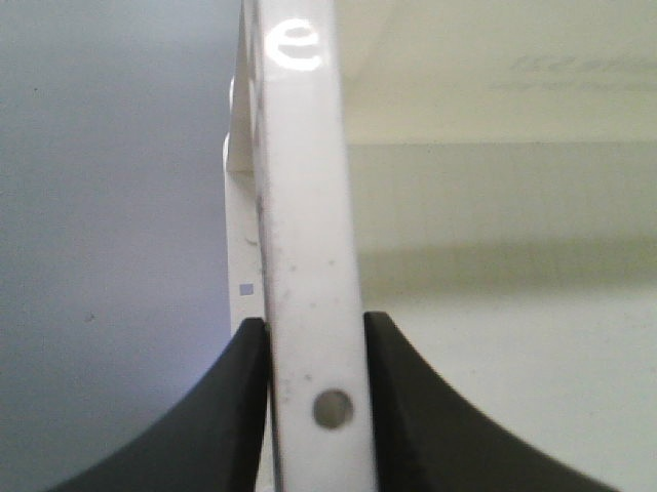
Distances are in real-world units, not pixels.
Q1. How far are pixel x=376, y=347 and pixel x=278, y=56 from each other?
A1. 6 cm

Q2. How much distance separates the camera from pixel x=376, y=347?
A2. 9 cm

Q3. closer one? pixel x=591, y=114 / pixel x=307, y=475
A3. Pixel x=307, y=475

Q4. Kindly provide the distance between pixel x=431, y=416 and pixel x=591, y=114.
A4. 31 cm

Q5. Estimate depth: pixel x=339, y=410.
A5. 8 cm

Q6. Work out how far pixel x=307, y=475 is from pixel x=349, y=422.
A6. 1 cm

